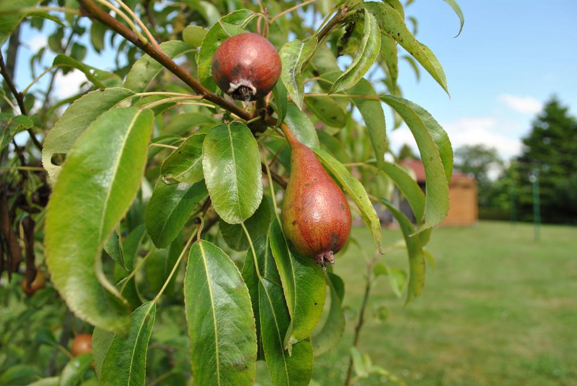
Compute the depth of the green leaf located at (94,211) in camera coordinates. 0.300 m
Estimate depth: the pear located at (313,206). 0.310 m
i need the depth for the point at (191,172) 0.315 m
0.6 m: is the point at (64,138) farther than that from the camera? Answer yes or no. no
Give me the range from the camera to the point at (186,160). 0.315 m
